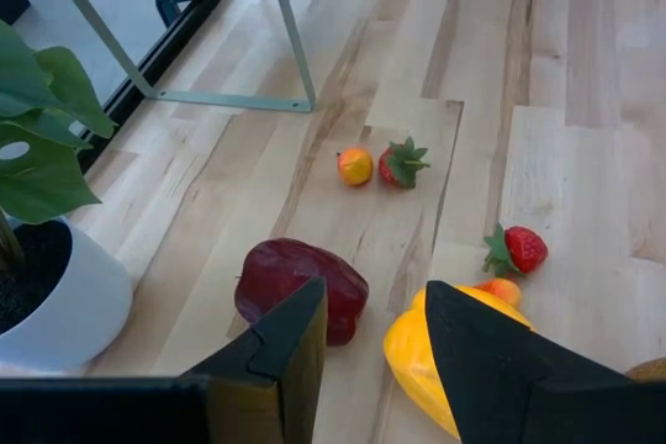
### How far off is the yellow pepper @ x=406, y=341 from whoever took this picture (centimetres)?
20.9 cm

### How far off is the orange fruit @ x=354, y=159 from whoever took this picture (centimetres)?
32.6 cm

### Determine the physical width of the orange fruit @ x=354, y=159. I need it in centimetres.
2.8 cm

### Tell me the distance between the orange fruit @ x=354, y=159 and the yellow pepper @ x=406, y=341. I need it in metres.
0.165 m

